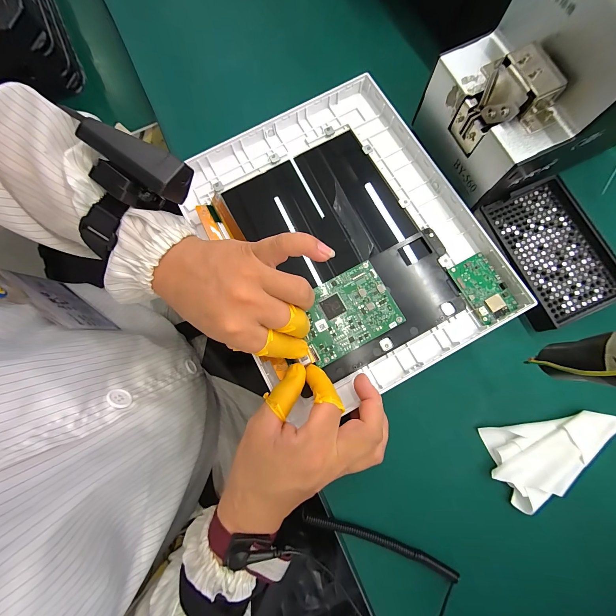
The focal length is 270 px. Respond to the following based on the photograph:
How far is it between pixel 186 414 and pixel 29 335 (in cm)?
14.8

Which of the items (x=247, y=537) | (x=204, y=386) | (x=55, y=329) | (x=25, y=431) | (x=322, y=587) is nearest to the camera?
(x=25, y=431)

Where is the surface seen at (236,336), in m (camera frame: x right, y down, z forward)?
(-0.049, 0.020, 0.186)

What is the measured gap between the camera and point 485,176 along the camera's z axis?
0.249 meters

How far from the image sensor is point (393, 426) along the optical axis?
0.875 feet

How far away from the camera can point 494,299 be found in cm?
26.0

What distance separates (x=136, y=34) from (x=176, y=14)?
129 millimetres

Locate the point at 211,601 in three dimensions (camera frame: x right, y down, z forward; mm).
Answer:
(-72, 216, 200)

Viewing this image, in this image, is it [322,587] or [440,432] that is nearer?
[440,432]

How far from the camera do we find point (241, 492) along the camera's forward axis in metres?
0.200

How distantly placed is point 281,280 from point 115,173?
133 mm

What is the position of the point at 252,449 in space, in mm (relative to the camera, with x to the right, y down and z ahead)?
(-42, 107, 205)

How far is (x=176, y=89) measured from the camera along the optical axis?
759 millimetres

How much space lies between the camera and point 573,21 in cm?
19.3

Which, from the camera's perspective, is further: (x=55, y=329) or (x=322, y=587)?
(x=322, y=587)

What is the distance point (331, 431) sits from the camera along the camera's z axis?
0.200 m

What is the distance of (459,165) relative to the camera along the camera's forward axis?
273 mm

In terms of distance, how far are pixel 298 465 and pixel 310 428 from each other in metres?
0.025

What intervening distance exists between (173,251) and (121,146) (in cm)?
7.5

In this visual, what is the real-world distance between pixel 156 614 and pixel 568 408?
0.393m

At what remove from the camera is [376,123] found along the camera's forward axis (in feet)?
1.018

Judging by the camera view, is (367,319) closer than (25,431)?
No

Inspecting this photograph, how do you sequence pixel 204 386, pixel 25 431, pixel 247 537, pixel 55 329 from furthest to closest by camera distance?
pixel 204 386
pixel 55 329
pixel 247 537
pixel 25 431
